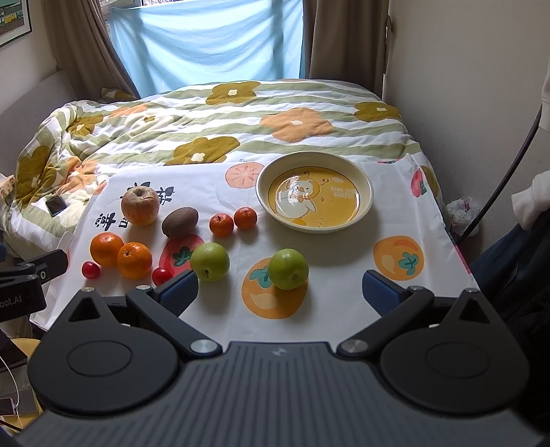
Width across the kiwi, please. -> 4.6cm
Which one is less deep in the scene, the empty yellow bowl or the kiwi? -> the kiwi
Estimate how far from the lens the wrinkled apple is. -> 38.7cm
